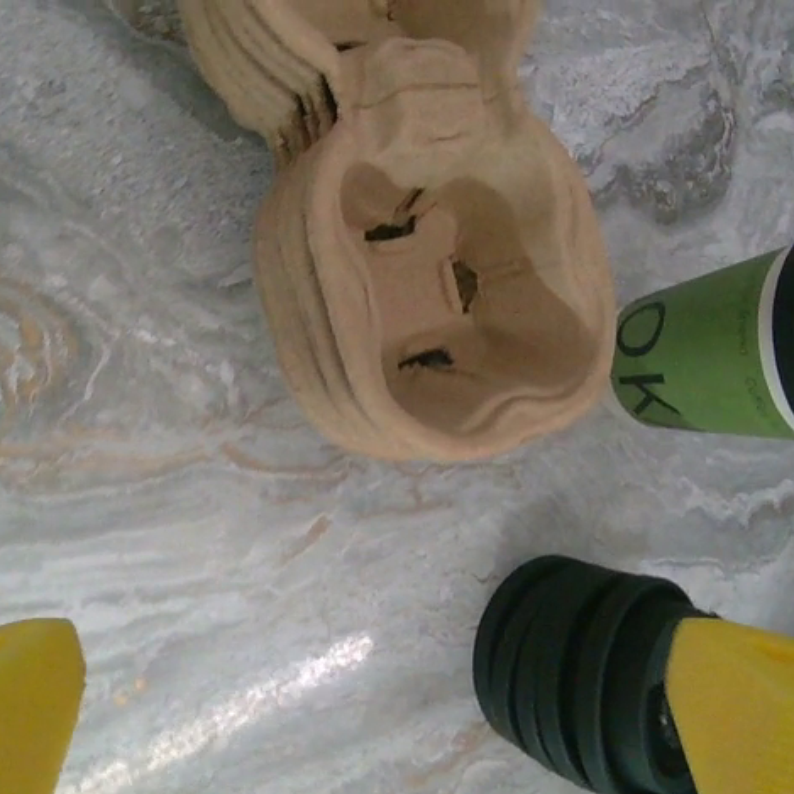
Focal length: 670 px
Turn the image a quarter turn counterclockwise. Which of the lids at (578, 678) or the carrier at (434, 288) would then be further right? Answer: the lids
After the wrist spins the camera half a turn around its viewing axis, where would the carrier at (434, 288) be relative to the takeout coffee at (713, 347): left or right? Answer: right
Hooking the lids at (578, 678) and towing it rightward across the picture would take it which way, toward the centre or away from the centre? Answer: away from the centre
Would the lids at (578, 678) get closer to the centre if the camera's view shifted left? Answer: no
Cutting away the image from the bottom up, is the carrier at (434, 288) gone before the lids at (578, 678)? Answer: no
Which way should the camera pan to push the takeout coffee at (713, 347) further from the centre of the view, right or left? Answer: left
